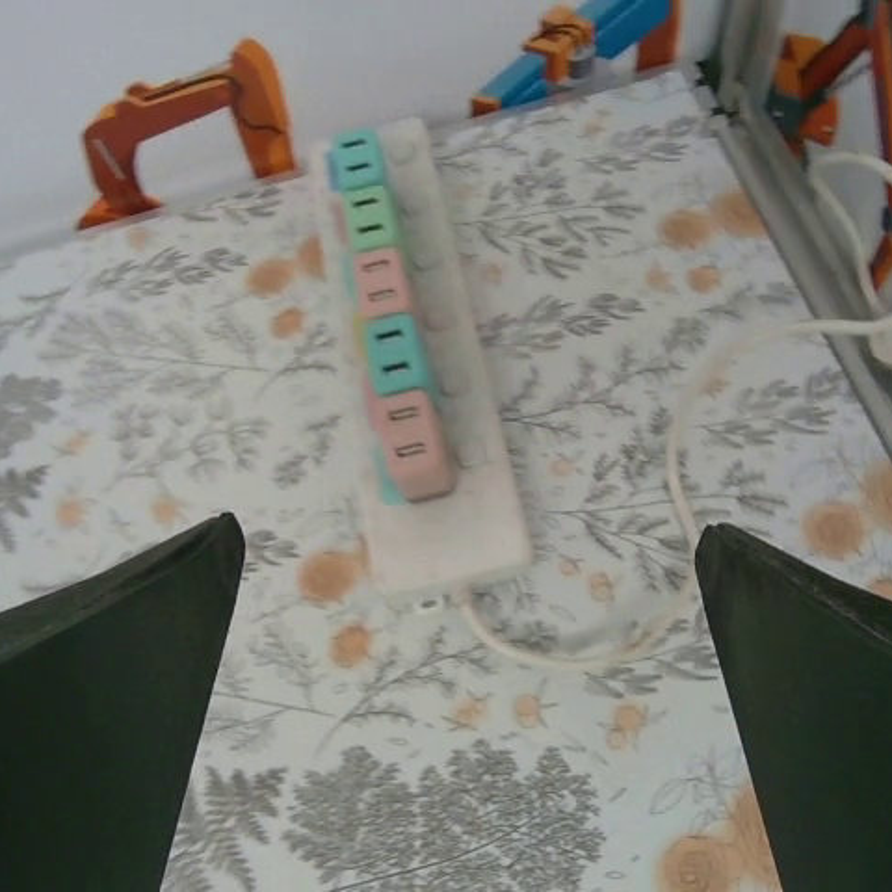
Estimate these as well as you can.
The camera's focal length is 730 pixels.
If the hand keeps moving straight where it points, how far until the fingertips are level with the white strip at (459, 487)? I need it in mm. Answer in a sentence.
In the gripper's forward direction, the gap from the tips to the white strip at (459, 487) measures 135 millimeters.

